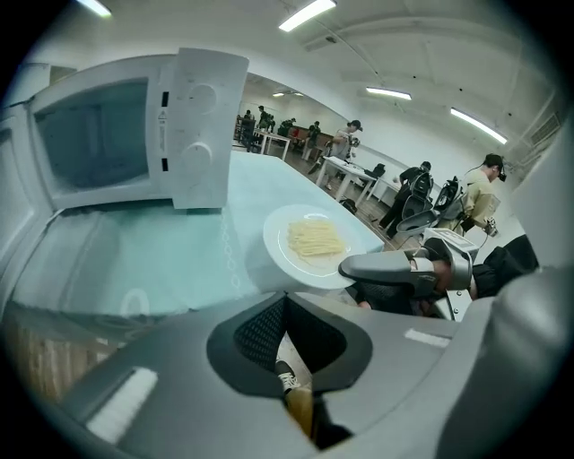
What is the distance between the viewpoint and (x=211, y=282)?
144mm

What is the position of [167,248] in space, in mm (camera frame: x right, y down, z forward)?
(-168, 31, 153)

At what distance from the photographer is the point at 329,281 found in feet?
0.459

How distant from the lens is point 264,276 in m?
0.175

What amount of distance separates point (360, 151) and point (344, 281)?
18.317 ft

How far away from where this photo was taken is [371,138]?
146.40 inches

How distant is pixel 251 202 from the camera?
312 mm

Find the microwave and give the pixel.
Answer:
[135, 135]

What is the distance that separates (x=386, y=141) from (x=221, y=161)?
5.334 meters

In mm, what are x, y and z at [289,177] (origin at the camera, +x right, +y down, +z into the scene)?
(10, -203, 544)

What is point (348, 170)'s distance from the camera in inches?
65.54

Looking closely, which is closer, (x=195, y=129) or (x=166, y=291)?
(x=166, y=291)

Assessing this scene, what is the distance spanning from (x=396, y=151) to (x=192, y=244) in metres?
5.255

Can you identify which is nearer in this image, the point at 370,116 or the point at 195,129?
the point at 195,129

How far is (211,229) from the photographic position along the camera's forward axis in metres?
0.207

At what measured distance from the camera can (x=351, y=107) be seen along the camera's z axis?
352.8 cm

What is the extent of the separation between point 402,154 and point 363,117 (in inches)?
76.21

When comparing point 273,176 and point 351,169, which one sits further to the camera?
point 351,169
